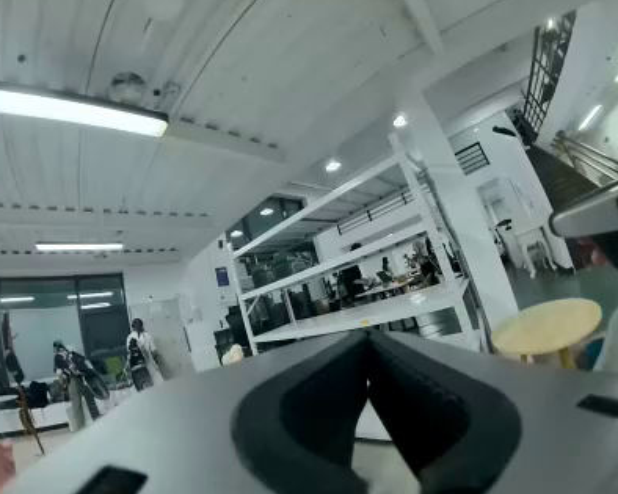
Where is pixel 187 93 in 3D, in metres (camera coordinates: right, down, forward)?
(-1.007, -1.155, 1.593)

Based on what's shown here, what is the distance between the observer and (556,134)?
3.141 meters

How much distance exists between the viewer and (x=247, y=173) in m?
3.016

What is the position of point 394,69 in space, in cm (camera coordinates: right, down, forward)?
(71.2, -160.0, 168.0)

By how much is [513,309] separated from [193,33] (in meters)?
2.790

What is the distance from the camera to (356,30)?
4.277 ft

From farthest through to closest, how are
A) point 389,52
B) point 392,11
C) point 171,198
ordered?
point 171,198 > point 389,52 > point 392,11

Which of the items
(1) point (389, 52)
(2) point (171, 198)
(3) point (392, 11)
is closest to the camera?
(3) point (392, 11)

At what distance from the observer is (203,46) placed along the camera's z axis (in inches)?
48.92

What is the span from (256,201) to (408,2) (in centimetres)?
285.2

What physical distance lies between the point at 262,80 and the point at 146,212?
2695 millimetres

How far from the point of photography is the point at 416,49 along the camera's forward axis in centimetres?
149.9

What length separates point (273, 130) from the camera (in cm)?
232.9

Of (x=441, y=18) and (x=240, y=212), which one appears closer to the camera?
(x=441, y=18)

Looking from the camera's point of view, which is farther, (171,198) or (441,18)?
(171,198)

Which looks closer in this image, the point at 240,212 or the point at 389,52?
the point at 389,52

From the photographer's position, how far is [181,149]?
7.340 feet

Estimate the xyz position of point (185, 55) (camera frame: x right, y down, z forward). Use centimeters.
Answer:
(-90.8, -124.8, 127.6)

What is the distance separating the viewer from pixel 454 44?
1303 millimetres

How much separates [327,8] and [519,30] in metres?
1.600

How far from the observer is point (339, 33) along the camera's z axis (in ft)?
4.350

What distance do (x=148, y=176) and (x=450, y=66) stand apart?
10.772 feet

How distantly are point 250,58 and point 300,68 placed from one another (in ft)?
1.347
